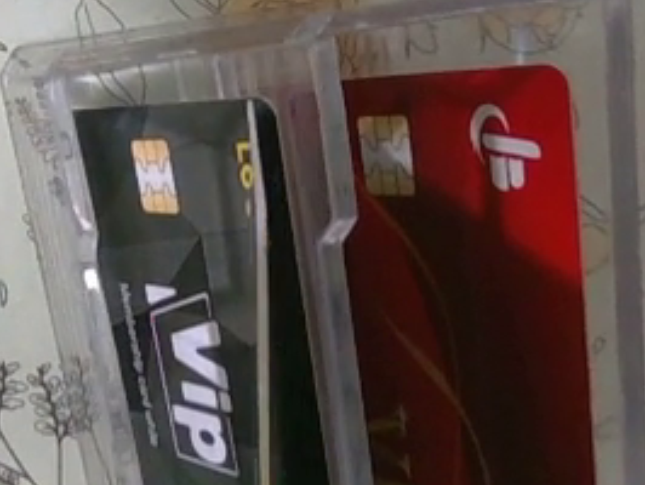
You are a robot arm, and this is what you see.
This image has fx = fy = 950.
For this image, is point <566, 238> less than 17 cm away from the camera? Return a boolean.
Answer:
True
